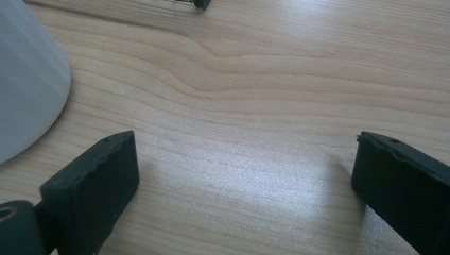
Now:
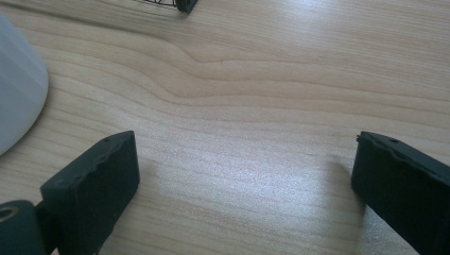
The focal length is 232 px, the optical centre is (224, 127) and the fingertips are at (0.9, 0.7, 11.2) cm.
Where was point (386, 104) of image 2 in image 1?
[403, 97]
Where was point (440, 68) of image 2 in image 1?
out of view
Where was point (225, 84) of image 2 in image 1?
[245, 78]
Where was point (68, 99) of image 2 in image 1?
[90, 93]
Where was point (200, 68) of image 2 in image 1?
[218, 62]
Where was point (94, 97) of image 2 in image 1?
[116, 90]
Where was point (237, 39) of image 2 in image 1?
[253, 34]
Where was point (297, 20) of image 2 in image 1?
[312, 16]
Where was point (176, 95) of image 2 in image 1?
[197, 88]
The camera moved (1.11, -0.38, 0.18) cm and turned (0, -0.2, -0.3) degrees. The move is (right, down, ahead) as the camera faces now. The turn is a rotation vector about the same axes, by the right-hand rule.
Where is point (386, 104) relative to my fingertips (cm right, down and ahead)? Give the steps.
In image 1: (403, 97)
Lens distortion: small
With the camera's turn undone = (403, 97) rotated by (0, 0.2, 0.3) degrees = (404, 98)
Shift in x = 404 - 386 = 18 px
Pixels from centre = 404 - 224 = 180 px
Depth = (focal length * move right - pixels from centre * move ahead) / shift = (232 * 1.11 - 180 * 0.18) / 18 = (257.52 - 32.4) / 18 = 225.12 / 18 = 12.5 cm
Right of the camera = (x - centre x) * depth / focal length = (386 - 224) * 12.5 / 232 = 8.7 cm
Down from the camera = (y - centre y) * depth / focal length = (104 - 127) * 12.5 / 232 = -1.2 cm
Offset = (right, down, depth) - fingertips = (8.7, -1.2, 12.5) - (0.9, 0.7, 11.2) = (7.8, -1.9, 1.3) cm
Would the fingertips close on that exact spot? no
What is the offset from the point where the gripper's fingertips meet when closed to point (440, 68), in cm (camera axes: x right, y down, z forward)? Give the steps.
In image 1: out of view, so can't triangulate
Depth ~ 12.8 cm
Right of the camera ~ 12.1 cm
Down from the camera ~ -3.3 cm
Offset = (right, down, depth) - fingertips = (12.1, -3.3, 12.8) - (0.9, 0.7, 11.2) = (11.2, -4.0, 1.6) cm
Would the fingertips close on that exact spot? no
